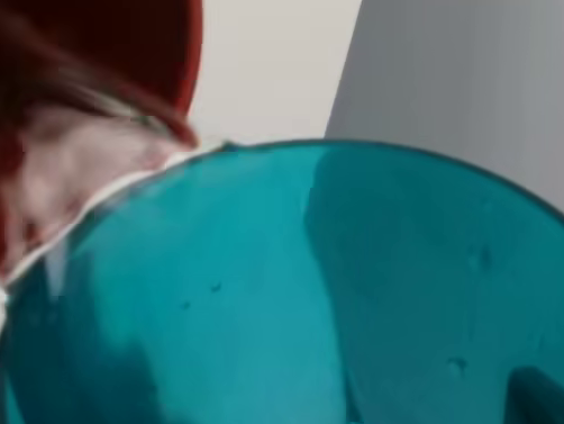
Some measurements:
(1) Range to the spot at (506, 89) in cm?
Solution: 38.4 cm
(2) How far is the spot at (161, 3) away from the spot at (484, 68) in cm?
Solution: 29.7 cm
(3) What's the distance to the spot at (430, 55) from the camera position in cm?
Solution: 41.0 cm
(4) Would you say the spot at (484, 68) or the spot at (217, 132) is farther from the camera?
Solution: the spot at (484, 68)
